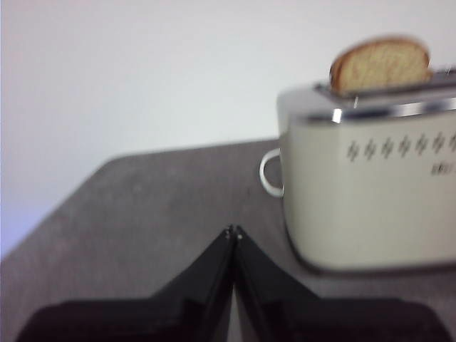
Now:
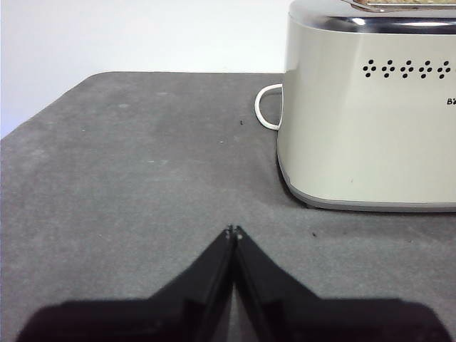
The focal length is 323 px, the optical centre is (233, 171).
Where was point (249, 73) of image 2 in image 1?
[251, 140]
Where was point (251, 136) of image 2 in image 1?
[259, 205]
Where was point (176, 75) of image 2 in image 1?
[184, 150]
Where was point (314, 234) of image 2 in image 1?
hidden
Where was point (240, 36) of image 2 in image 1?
[239, 110]
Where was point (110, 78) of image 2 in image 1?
[124, 160]
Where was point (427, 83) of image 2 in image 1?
[408, 160]
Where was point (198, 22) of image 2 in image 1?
[200, 103]
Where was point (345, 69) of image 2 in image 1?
[332, 153]
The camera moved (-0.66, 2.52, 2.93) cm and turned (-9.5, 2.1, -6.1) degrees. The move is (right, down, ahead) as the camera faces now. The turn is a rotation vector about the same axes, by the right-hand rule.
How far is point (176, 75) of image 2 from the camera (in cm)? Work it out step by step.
Match in image 1: (184, 150)
Lens distortion: small
Without the rotation = (184, 150) rotated by (9.5, -2.1, 6.1) degrees = (176, 89)
Shift in y = 89 − 75 = 14 px
Pixels from centre = 89 − 171 = -82 px
Depth = (focal length × move down − pixels from centre × move ahead) / shift = (323 × 2.52 − (-82) × 2.93) / 14 = (813.96 − (-240.26)) / 14 = 1054.22 / 14 = 75.3 cm
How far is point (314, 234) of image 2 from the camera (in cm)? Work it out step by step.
Match in image 1: hidden, so can't triangulate
Depth by eye ≈ 31.0 cm
